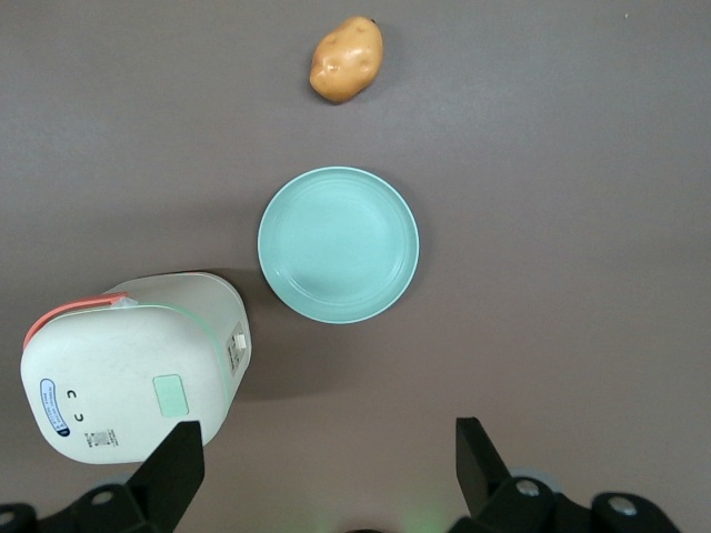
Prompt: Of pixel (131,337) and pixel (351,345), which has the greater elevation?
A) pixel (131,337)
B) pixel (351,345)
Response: A

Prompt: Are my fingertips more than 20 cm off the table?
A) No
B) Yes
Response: B

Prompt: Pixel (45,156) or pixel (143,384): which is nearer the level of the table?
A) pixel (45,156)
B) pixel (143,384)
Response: A

